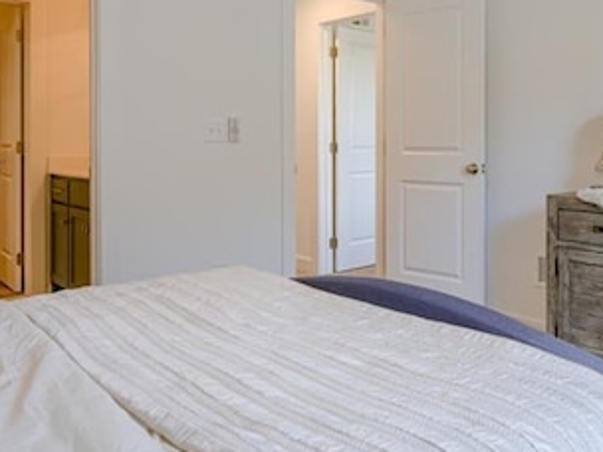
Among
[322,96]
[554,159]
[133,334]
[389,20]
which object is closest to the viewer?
[133,334]

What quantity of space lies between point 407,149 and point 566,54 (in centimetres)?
116

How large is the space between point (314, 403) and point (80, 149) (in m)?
3.84

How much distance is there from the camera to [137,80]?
3099 millimetres

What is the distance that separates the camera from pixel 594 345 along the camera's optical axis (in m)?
2.76

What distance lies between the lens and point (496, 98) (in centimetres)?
368

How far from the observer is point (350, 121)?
532cm

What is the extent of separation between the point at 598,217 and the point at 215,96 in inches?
76.6

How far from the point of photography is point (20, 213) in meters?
4.87

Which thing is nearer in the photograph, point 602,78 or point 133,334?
point 133,334

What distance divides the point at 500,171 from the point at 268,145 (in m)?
1.36

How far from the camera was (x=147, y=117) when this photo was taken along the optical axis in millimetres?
3146

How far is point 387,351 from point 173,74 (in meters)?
2.31

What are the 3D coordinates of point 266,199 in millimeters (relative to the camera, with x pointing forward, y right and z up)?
(3543, -170, 152)

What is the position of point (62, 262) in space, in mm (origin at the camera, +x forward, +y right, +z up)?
(4217, -1398, -200)

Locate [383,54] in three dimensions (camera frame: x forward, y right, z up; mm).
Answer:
(4124, 541, 1127)

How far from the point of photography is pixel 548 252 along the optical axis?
2.91 m

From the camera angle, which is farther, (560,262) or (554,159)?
(554,159)

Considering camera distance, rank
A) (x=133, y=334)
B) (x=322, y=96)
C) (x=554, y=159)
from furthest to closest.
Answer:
(x=322, y=96)
(x=554, y=159)
(x=133, y=334)

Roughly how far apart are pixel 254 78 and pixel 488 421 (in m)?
2.78

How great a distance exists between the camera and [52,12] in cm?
451

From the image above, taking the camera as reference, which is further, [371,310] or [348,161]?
[348,161]

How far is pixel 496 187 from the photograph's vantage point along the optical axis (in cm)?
373
